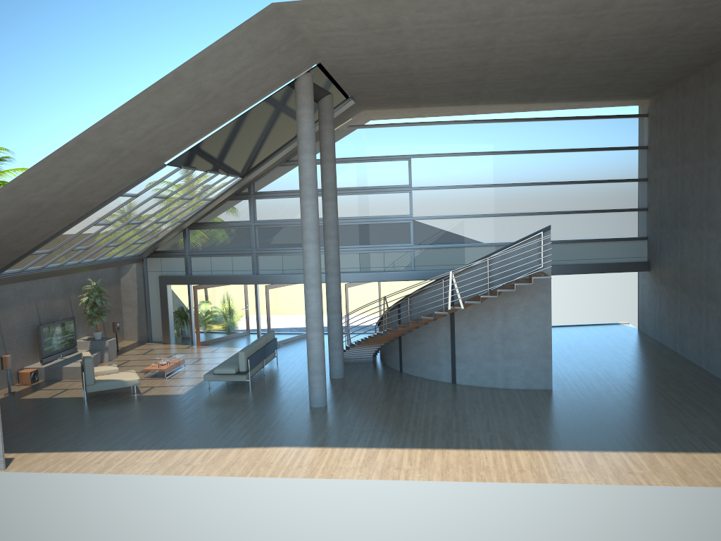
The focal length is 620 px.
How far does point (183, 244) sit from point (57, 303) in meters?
4.26

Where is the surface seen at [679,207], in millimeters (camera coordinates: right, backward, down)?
(8403, -16468, -1662)

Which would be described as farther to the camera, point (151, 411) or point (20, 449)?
point (151, 411)

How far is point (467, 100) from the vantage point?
57.7ft

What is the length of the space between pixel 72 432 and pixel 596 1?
12061 mm

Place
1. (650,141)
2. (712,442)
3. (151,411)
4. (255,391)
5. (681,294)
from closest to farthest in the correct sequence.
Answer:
1. (712,442)
2. (151,411)
3. (255,391)
4. (681,294)
5. (650,141)

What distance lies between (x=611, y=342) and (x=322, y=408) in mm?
9756

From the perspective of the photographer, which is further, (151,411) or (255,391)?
(255,391)

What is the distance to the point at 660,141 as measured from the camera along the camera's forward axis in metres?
17.7

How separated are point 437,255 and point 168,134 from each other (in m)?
9.66

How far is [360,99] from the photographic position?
1686 cm

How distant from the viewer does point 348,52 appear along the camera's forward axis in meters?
11.9

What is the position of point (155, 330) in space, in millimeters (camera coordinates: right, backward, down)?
(-6942, -21192, 2019)

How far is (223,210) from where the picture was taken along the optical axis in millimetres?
19936

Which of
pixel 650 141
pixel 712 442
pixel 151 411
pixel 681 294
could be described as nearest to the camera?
pixel 712 442

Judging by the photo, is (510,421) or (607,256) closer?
(510,421)

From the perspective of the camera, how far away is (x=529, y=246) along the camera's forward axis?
13.6m

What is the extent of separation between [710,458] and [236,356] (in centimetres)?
1126

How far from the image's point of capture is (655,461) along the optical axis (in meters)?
9.76

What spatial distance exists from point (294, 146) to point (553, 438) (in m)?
10.7

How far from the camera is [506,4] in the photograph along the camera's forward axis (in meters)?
9.51

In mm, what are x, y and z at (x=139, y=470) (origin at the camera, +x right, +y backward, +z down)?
(-3612, -10184, 3267)

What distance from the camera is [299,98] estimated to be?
1268cm
